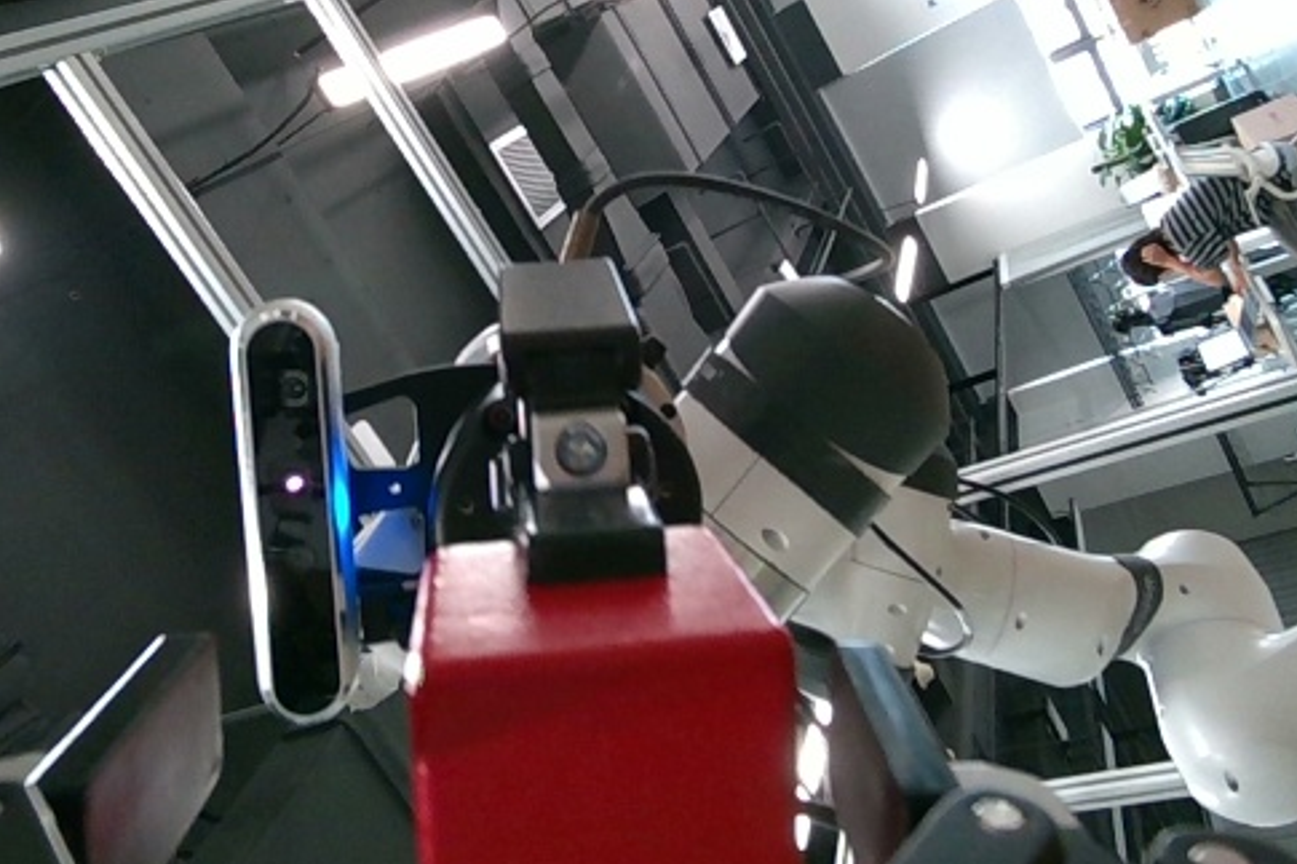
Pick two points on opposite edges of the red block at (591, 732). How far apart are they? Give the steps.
Real size ≈ 4.1 cm
Edge pixels: (415, 741), (792, 723)
Size in the image = sqrt((792 - 415)^2 + (741 - 723)^2) = 377 px
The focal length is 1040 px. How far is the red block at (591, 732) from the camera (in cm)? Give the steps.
Depth = focal length * real size / size in the image = 1040 * 4.1 / 377 = 11.3 cm
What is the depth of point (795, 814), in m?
0.115
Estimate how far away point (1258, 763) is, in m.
0.674
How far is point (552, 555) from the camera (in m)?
0.129
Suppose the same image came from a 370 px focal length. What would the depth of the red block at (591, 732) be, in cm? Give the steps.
Depth = focal length * real size / size in the image = 370 * 4.1 / 377 = 4.0 cm
